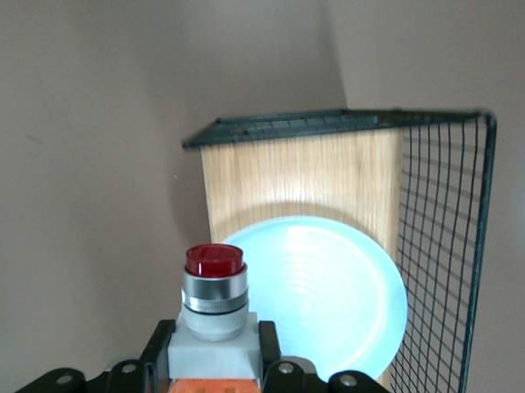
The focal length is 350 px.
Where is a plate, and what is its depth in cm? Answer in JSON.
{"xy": [322, 280], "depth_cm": 29.4}
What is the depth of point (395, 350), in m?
0.298
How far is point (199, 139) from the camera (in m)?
0.197
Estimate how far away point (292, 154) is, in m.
0.267
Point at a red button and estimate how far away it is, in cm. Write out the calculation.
Location: (212, 261)
Opposite edges: (186, 261), (242, 261)
Apparent span = 242 - 186 = 56 px
True span ~ 2.2 cm
Depth = focal length * true span / apparent span = 350 * 2.2 / 56 = 13.8 cm
